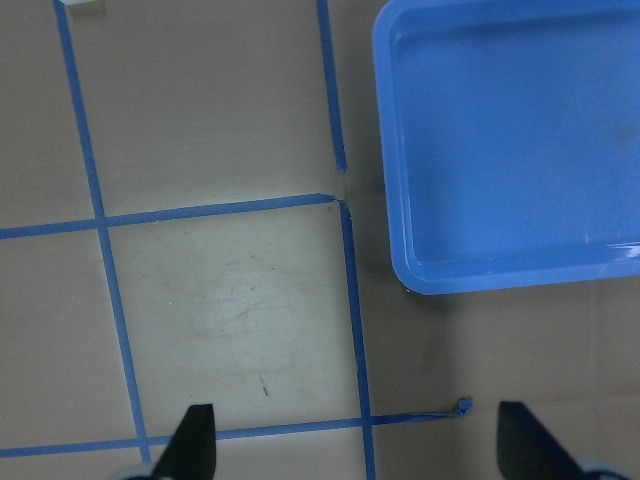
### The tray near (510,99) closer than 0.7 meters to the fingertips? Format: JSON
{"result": true}

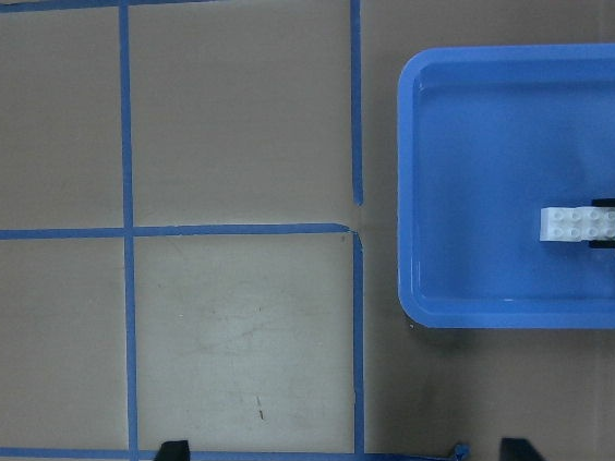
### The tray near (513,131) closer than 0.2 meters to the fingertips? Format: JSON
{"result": false}

